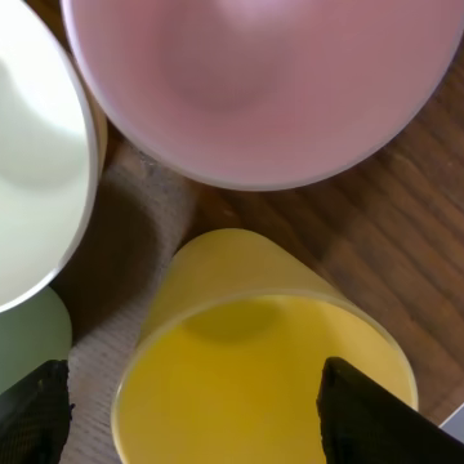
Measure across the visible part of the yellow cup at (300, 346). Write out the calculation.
Real size ~ 6.2 cm
Edge pixels: (137, 346), (397, 346)
Size in pixels = 397 - 137 = 260 px
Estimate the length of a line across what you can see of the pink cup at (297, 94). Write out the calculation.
Real size ~ 6.7 cm
Edge pixels: (96, 94), (429, 94)
Size in pixels = 429 - 96 = 333 px
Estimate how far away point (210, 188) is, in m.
0.174
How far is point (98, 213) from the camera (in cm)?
17.5
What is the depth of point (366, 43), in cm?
11.2
